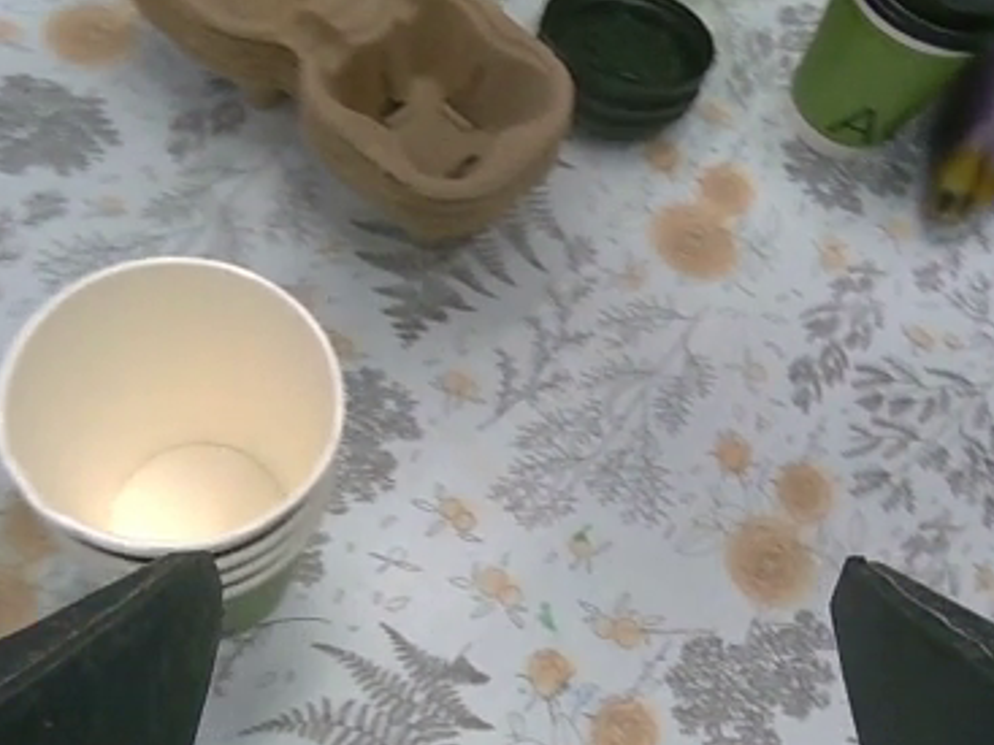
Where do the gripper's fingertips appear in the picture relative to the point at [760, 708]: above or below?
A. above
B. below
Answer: A
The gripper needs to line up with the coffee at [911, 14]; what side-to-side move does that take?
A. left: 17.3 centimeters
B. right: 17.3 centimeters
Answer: B
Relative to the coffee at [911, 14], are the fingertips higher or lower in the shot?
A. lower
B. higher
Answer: A
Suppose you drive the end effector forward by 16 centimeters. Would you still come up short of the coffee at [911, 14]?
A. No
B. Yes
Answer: B
